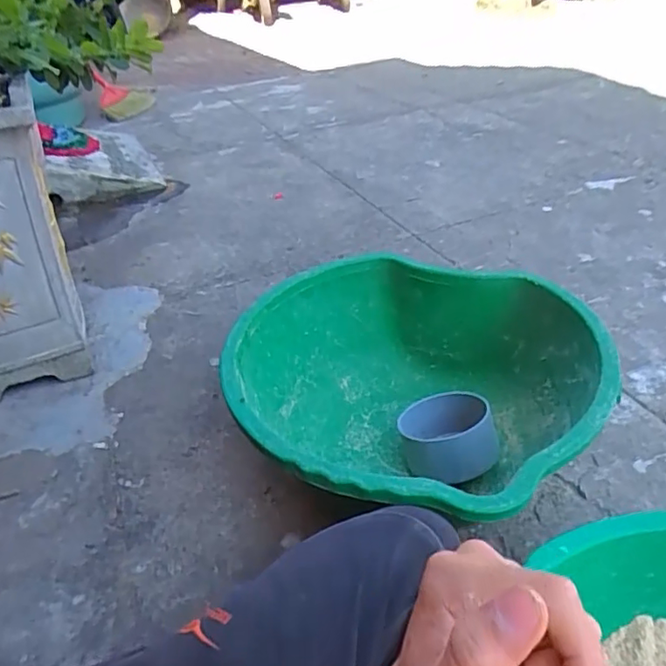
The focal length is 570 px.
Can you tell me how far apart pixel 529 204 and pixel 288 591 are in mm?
1268

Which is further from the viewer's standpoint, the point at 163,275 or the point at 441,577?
the point at 163,275

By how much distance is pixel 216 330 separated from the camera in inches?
43.82

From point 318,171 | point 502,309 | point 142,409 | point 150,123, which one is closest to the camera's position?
point 502,309

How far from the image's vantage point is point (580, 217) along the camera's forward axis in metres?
1.387

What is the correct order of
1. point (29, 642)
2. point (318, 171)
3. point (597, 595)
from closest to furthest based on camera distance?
point (597, 595), point (29, 642), point (318, 171)

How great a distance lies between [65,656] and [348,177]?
1.422 metres

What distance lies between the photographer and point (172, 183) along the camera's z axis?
176.8cm

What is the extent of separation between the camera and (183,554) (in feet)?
2.318

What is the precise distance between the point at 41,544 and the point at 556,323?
73.9 centimetres

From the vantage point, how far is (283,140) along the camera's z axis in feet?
6.901

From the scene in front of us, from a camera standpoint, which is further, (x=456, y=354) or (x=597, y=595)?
(x=456, y=354)

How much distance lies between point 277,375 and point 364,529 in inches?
14.49

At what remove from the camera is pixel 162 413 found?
937 mm

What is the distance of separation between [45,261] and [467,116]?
1.749m

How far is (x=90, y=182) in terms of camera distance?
171.2cm

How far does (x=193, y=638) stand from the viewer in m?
0.409

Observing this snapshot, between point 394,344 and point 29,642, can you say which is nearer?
point 29,642

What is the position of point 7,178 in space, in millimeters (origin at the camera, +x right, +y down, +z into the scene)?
(-450, -213, 789)

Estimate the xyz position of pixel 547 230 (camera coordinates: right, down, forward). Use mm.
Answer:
(504, -241, 1343)

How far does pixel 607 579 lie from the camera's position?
49.1 cm

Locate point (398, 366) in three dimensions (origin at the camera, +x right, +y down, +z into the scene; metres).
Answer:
(0.105, 0.054, 0.923)

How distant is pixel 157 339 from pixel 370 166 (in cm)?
98.4
